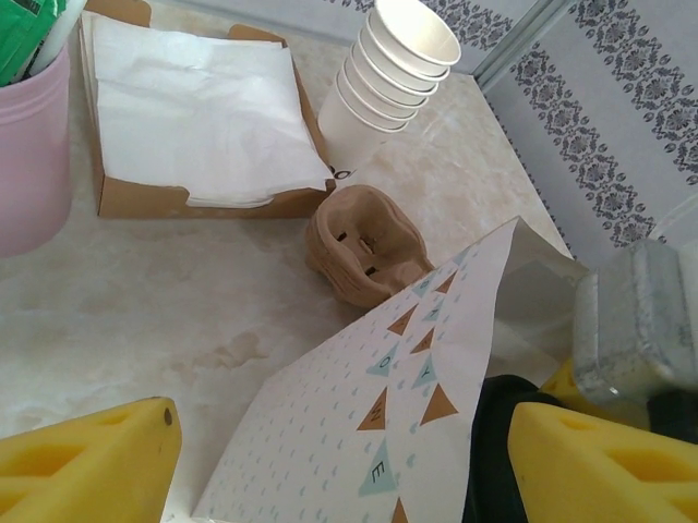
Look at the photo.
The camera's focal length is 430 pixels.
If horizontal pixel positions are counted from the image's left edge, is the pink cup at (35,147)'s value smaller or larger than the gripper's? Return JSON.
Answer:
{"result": "smaller"}
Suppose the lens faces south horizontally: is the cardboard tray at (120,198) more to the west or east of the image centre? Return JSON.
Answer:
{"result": "east"}
